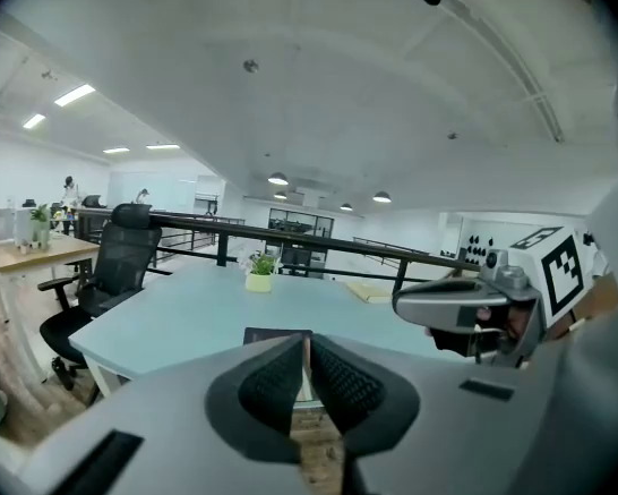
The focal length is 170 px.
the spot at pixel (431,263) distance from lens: 1.3 meters
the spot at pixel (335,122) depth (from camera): 2.9 meters
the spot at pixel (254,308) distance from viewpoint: 0.5 meters
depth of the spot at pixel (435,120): 2.2 meters
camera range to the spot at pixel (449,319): 0.1 meters
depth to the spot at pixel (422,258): 1.3 meters
